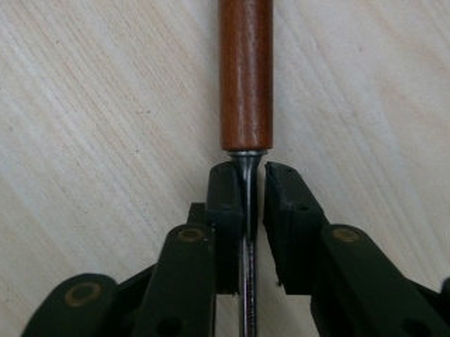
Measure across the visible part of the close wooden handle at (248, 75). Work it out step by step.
True size ≈ 1.4 cm
Edge pixels: (221, 75), (272, 75)
Apparent size = 272 - 221 = 51 px
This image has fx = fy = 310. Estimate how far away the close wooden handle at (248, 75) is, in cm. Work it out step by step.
Distance from the camera = focal length * true size / apparent size = 310 * 1.4 / 51 = 8.5 cm
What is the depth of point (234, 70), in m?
0.08
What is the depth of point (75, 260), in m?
0.11
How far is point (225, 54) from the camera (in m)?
0.08
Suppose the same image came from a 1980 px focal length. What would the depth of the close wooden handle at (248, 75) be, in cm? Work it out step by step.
Distance from the camera = focal length * true size / apparent size = 1980 * 1.4 / 51 = 54.4 cm
